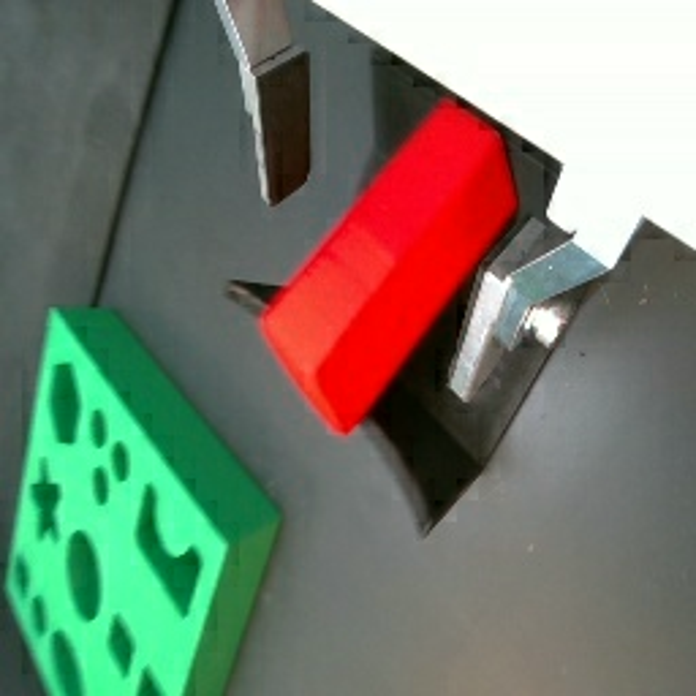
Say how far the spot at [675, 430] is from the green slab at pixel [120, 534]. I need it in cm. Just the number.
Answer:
32.4
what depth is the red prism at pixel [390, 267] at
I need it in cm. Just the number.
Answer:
15.0
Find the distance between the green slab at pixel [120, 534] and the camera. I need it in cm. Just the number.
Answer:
29.8
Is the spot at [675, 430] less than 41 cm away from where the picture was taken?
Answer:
yep
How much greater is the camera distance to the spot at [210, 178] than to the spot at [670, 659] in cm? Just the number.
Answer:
13.9
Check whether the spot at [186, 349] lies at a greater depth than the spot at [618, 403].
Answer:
yep
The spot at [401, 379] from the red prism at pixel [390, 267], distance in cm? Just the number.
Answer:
8.5
